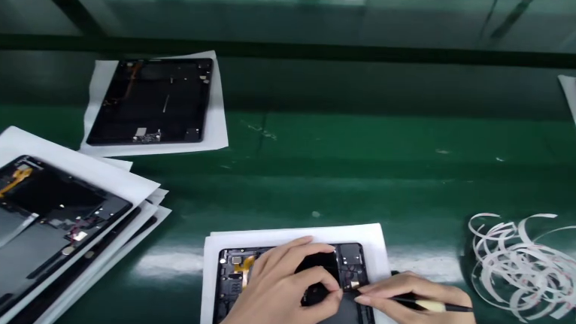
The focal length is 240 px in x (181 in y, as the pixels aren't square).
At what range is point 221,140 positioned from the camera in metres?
0.379

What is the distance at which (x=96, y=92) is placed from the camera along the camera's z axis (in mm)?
465

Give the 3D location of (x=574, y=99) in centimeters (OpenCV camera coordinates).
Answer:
(48.4, -14.1, 37.8)

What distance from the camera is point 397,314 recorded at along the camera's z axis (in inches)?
6.45

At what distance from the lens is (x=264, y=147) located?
1.195 feet

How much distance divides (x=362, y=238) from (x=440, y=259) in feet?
0.324

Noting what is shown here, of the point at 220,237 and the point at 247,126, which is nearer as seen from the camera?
the point at 220,237

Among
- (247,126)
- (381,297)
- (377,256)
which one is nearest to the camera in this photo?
(381,297)

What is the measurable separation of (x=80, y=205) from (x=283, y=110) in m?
0.310

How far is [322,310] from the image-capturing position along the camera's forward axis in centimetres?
17.6

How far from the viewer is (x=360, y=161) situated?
1.086ft

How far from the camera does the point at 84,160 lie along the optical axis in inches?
11.62

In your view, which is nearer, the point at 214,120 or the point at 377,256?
the point at 377,256

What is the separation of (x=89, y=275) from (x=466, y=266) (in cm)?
41.4

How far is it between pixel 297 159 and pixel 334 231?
0.483 ft

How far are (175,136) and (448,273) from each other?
1.430 ft

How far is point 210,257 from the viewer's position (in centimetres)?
24.2

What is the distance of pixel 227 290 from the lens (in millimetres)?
218

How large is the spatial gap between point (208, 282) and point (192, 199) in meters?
0.143

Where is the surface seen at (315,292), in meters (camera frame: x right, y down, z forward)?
(0.027, 0.175, 0.206)

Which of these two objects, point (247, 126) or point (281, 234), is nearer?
point (281, 234)

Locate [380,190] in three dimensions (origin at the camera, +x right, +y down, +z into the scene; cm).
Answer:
(12.0, 4.8, 29.0)

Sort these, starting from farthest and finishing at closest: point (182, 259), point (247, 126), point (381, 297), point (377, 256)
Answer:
1. point (247, 126)
2. point (182, 259)
3. point (377, 256)
4. point (381, 297)
